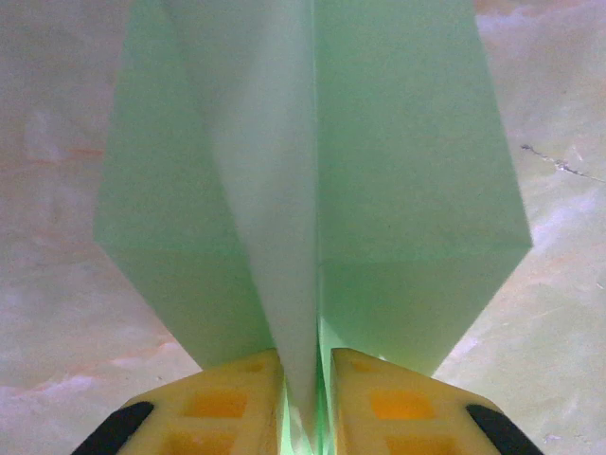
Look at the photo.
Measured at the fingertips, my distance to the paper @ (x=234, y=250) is 4 cm.
